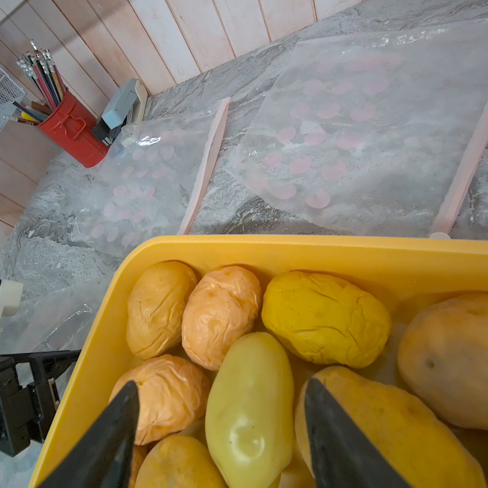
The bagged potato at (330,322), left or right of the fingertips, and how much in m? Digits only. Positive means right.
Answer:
0.069
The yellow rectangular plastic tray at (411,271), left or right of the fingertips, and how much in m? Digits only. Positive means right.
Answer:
0.118
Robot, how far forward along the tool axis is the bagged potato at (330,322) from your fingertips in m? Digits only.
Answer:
0.077
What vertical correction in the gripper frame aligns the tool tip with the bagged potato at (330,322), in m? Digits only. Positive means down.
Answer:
0.038
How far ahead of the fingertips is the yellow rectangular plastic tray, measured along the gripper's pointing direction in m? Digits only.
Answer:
0.085
